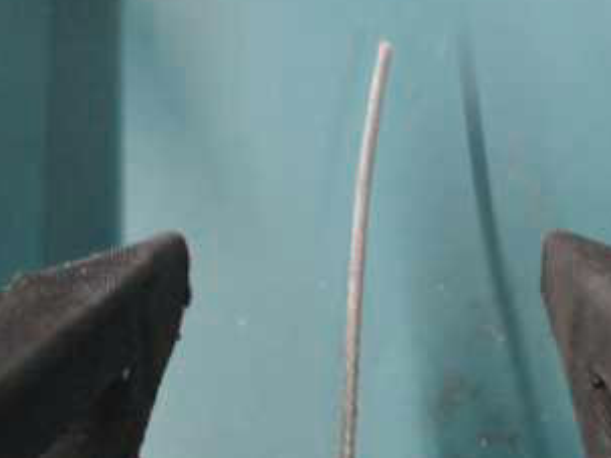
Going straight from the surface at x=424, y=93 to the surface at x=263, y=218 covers 3.4 cm.
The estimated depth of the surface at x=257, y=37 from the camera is 22.7 cm.
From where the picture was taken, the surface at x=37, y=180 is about 22.7 cm away.
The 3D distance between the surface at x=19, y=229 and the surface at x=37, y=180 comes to 0.9 cm.
